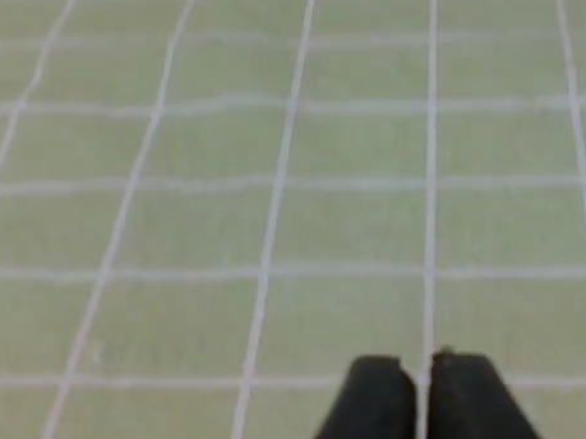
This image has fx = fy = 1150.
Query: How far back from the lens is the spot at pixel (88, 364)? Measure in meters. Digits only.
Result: 0.311
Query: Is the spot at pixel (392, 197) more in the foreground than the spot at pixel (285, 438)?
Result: no
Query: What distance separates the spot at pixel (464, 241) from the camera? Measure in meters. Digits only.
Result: 0.330
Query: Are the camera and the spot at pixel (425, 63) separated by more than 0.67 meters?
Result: no
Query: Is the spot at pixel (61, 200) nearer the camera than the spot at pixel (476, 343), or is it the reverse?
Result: spot at pixel (476, 343)
